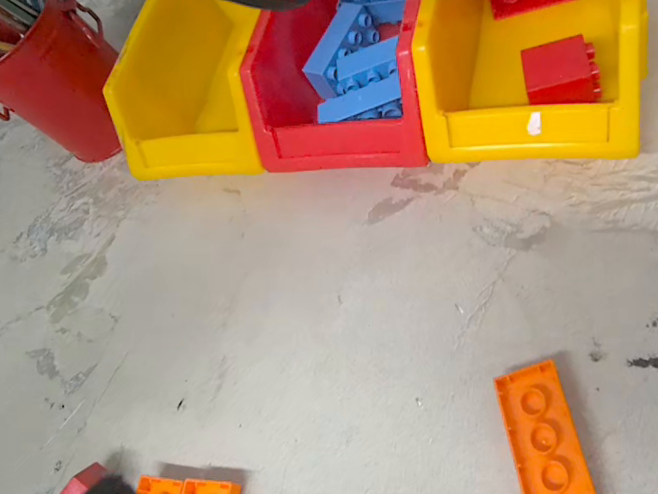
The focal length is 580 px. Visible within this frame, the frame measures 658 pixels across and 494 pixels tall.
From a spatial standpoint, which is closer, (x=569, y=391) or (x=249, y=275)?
(x=569, y=391)

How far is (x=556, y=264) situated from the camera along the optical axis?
12.26 inches

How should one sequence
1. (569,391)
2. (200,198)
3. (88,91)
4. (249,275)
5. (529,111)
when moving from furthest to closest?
(88,91) > (200,198) > (249,275) > (529,111) > (569,391)

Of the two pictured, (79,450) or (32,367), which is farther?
(32,367)

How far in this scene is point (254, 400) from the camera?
0.371m

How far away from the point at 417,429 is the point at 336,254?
11.9 cm

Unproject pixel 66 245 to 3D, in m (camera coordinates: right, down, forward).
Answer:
(-0.210, -0.004, 0.520)

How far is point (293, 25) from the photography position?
1.357 ft

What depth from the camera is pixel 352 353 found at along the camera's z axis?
0.352m

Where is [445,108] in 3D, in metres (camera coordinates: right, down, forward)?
(0.070, -0.078, 0.337)

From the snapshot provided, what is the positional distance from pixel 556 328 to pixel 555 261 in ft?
0.118

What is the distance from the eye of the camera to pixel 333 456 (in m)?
0.333

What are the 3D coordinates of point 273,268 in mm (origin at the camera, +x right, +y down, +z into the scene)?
(-34, 12, 406)

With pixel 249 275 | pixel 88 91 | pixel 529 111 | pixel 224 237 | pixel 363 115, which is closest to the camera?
pixel 529 111

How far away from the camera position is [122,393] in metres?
0.424

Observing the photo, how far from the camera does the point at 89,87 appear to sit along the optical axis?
0.499 m

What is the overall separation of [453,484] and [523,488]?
0.040 meters

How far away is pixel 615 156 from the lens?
28.9cm

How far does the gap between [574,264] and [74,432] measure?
340mm

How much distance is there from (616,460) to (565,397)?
35mm

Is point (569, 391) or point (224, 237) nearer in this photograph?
point (569, 391)

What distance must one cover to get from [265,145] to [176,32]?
0.158m

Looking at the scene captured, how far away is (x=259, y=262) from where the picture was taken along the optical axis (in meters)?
0.414
